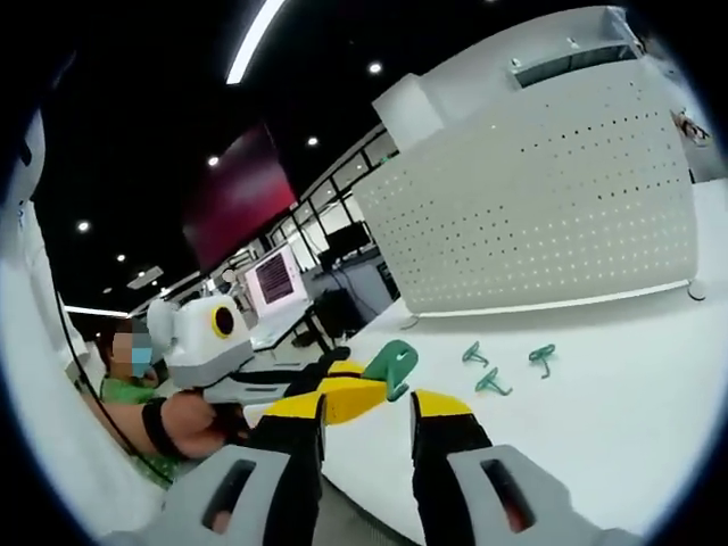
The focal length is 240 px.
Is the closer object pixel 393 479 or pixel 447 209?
pixel 393 479

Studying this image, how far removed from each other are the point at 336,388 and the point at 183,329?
119mm

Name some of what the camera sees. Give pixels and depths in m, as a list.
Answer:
- hook (395, 366): 0.145 m

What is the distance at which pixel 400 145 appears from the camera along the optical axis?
258.6 cm

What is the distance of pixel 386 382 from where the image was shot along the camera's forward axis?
0.143m

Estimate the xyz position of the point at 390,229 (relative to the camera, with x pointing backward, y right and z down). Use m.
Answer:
(-0.545, 0.053, -0.120)

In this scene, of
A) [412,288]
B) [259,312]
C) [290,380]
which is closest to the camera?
[290,380]

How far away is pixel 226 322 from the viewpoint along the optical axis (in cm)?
16.5

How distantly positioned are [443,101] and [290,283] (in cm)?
277.8

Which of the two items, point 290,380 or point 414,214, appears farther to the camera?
point 414,214

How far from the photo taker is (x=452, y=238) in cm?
44.7

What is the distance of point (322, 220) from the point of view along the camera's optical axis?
5.342m

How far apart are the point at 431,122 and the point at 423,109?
0.608ft

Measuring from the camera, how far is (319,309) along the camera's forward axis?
2877 millimetres

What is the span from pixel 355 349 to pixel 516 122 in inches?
24.08

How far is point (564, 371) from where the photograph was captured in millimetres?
221

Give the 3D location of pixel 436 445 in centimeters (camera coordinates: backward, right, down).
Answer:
(-6.3, 2.2, 5.3)

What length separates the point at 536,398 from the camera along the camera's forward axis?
217mm
